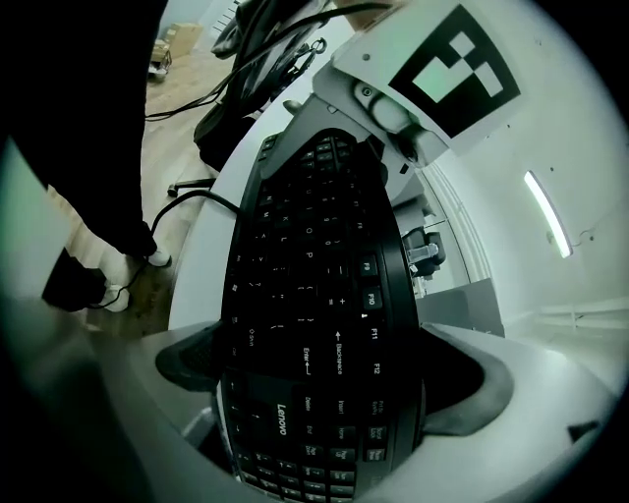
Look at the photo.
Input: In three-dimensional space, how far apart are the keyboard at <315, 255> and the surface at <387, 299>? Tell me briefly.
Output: It's about 2.4 in.
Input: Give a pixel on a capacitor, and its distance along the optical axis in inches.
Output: The camera can't see the capacitor from here.
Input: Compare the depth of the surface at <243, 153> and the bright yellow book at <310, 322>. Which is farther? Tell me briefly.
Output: I'd need a view that shows the bright yellow book, and this one doesn't.
